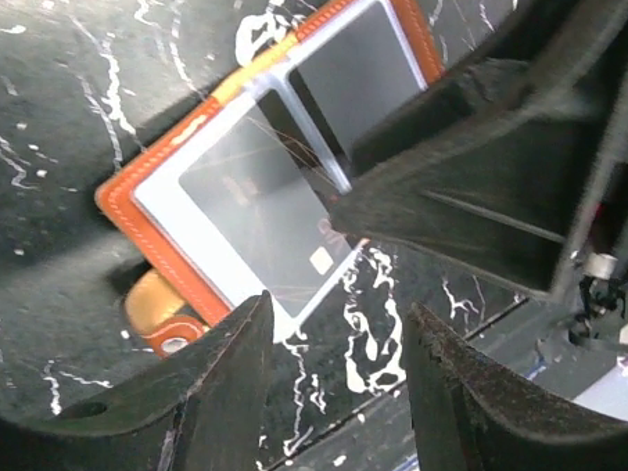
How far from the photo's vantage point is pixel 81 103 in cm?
19.0

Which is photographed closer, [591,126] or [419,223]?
[591,126]

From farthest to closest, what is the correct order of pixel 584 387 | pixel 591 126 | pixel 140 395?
pixel 584 387, pixel 591 126, pixel 140 395

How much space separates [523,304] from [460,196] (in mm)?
226

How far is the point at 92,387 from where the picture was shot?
0.225 meters

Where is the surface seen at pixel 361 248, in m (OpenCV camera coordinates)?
(0.024, 0.007, 0.269)

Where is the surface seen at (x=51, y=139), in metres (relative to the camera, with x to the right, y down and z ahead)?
(-0.089, -0.033, 0.189)

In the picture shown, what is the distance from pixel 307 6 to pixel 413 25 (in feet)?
0.166

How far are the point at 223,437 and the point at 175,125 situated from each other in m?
0.145

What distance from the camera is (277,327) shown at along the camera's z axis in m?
0.237

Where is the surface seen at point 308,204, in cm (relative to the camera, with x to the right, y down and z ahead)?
(-0.2, -1.3, 23.3)

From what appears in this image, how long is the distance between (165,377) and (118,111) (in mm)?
136

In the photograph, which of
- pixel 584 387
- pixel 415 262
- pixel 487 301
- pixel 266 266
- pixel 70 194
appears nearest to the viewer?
pixel 70 194

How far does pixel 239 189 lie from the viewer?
211mm

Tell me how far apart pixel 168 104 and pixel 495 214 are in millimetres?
124

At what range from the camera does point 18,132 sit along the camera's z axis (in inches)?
7.24

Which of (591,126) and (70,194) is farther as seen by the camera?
(70,194)

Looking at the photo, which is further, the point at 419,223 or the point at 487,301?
the point at 487,301

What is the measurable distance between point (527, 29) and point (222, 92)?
0.364 feet

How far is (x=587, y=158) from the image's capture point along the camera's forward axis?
0.476 feet

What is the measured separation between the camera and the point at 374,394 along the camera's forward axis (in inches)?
12.31

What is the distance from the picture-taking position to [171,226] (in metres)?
0.203

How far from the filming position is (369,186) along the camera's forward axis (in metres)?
0.179
